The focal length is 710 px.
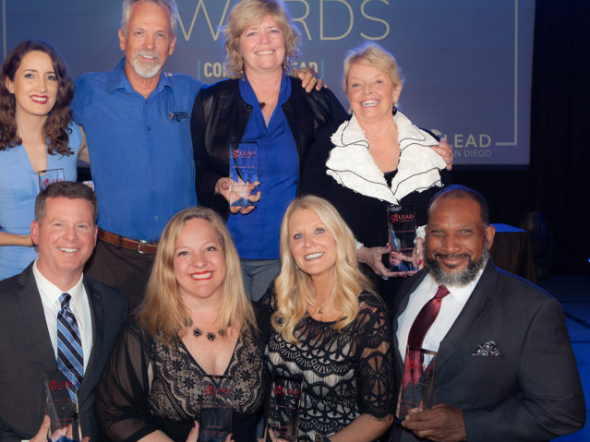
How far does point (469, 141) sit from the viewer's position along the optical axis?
749 centimetres

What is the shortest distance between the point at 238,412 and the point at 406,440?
487 mm

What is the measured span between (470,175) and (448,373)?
21.7ft

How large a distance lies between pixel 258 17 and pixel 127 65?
0.62m

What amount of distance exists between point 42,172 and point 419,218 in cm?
138

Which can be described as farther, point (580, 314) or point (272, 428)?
point (580, 314)

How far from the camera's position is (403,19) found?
24.0 feet

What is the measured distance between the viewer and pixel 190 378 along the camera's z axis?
2036 mm

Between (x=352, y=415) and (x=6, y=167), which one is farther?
(x=6, y=167)

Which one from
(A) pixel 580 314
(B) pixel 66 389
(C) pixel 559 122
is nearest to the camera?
(B) pixel 66 389

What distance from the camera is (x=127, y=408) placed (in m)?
2.00

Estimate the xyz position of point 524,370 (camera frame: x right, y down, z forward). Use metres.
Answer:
(0.62, 0.40, 1.94)

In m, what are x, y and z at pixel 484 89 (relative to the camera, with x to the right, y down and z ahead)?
(1.97, -1.37, 7.47)

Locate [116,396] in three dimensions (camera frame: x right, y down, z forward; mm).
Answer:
(-506, 498, 1994)

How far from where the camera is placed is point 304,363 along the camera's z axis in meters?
2.09

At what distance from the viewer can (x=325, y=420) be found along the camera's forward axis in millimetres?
2092

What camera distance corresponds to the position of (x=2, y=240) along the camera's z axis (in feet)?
8.45

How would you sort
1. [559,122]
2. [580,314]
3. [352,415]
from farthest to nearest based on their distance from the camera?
1. [559,122]
2. [580,314]
3. [352,415]

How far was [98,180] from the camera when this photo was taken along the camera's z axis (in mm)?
3012

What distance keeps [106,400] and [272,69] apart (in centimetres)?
156

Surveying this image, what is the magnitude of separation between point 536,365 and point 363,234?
3.22 feet

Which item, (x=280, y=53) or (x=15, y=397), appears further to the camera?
(x=280, y=53)

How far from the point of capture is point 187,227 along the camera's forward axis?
84.3 inches
